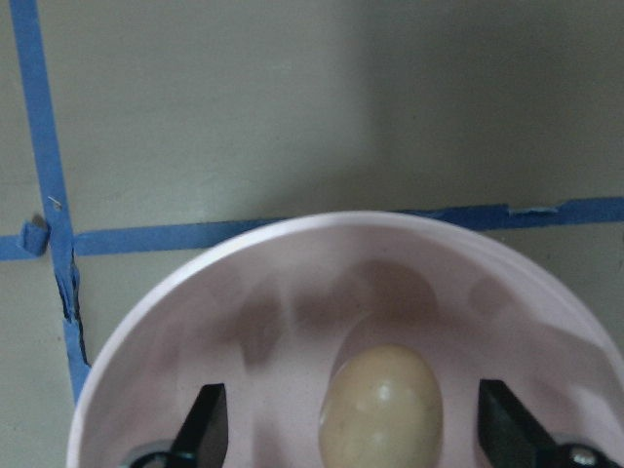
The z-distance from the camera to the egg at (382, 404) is 14.7 cm.
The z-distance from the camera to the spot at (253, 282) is 16.1 cm.
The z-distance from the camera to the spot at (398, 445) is 14.6 cm.
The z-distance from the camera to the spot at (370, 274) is 16.5 cm.
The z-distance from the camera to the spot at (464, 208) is 17.4 cm.
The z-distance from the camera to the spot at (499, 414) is 12.2 cm.
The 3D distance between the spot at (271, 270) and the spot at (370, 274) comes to 3.6 cm.
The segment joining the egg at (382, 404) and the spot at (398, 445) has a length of 1.4 cm.
